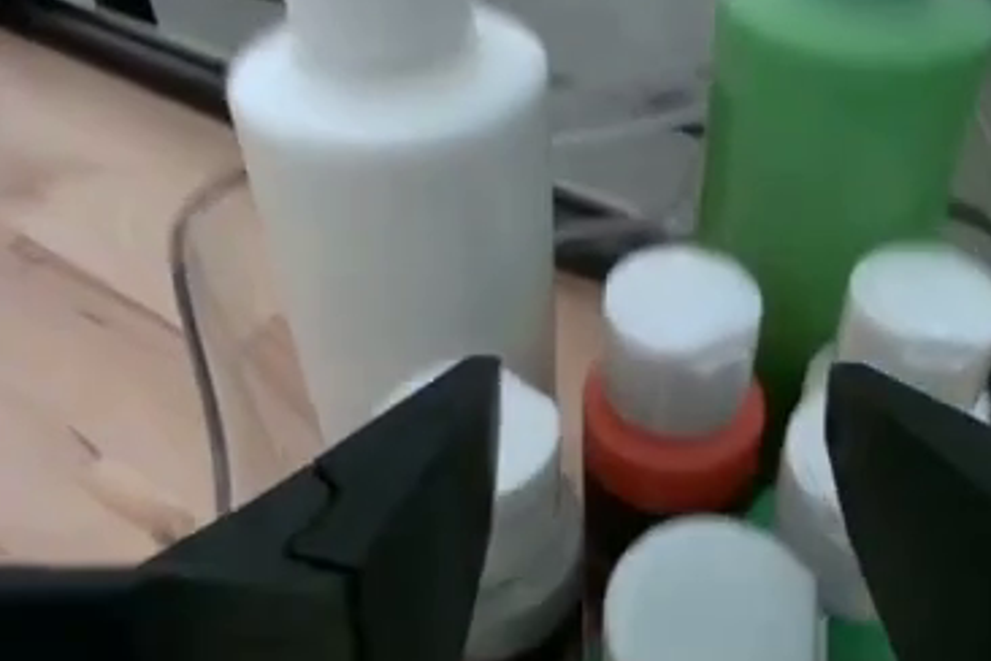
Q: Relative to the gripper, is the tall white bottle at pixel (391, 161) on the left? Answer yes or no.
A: yes
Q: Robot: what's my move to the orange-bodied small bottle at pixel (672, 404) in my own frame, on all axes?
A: right 4 millimetres; down 21 millimetres; forward 33 millimetres
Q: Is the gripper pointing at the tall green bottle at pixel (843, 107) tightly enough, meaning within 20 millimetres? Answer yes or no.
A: no
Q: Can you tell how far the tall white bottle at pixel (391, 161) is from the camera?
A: approximately 121 millimetres
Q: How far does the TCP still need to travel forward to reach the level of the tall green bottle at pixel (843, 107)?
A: approximately 49 millimetres
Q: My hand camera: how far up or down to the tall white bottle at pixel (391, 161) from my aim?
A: up 24 millimetres
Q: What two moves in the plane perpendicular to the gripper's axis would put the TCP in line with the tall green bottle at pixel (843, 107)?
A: right 32 millimetres; up 26 millimetres
